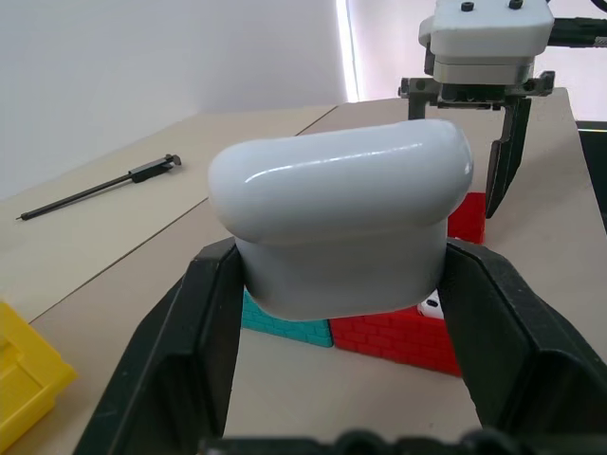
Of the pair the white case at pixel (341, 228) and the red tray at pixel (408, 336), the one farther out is the red tray.
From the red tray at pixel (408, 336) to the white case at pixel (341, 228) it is 13.2 centimetres.
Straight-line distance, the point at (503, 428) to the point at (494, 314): 2.1 centimetres.
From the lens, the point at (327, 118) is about 66.3 centimetres away.
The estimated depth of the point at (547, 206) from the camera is 29.8 centimetres.
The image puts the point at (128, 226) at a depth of 40.9 centimetres.
